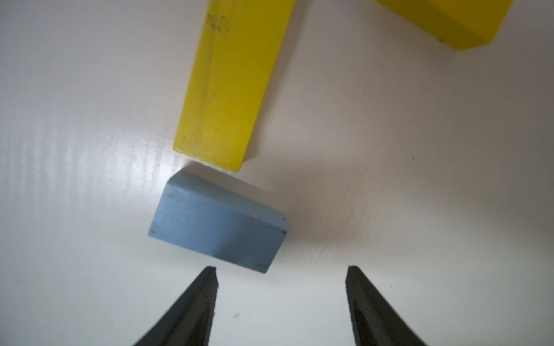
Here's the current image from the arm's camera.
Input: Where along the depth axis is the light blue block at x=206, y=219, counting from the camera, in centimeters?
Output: 9.2 cm
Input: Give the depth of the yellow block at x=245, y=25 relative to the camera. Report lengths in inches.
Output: 3.0 in
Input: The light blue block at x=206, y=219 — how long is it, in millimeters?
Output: 60 mm
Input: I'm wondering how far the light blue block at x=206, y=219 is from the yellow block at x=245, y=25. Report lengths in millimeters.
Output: 79 mm
